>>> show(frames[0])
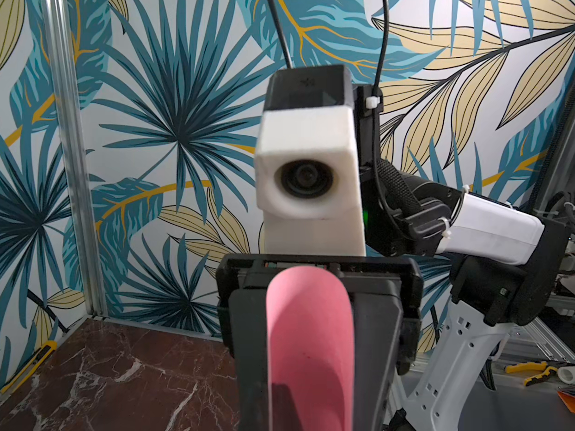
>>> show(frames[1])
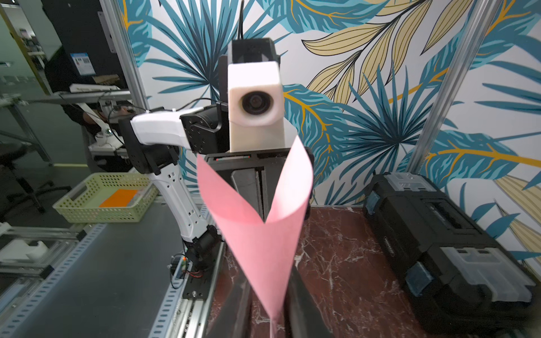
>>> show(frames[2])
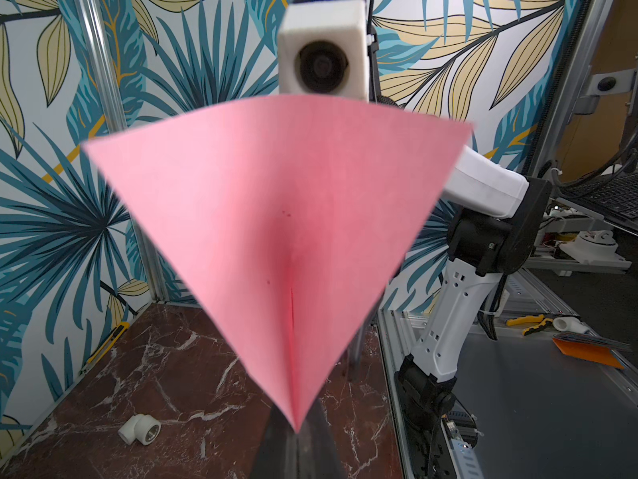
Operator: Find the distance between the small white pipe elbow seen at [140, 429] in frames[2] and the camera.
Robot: About 0.475 metres from the camera.
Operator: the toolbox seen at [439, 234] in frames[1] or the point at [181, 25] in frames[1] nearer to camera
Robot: Should be the toolbox seen at [439, 234] in frames[1].
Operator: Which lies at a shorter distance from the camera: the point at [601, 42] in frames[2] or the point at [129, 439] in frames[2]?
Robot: The point at [129, 439] in frames[2] is closer to the camera.
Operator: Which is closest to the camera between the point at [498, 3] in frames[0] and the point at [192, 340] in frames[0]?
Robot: The point at [498, 3] in frames[0] is in front.
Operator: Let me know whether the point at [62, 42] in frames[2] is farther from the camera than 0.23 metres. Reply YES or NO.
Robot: YES
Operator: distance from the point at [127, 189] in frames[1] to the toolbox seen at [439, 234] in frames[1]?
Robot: I'd say 1.165 metres.
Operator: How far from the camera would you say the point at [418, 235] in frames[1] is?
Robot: Approximately 0.489 metres.
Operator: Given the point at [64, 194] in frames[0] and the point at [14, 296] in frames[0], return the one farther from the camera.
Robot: Farther: the point at [64, 194] in frames[0]
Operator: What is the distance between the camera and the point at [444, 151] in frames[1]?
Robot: About 0.638 metres from the camera.
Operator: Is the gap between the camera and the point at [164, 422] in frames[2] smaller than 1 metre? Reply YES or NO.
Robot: YES
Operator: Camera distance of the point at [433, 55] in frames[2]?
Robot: Looks like 0.589 metres.
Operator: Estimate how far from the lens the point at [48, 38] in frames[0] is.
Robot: Somewhere near 0.618 metres.
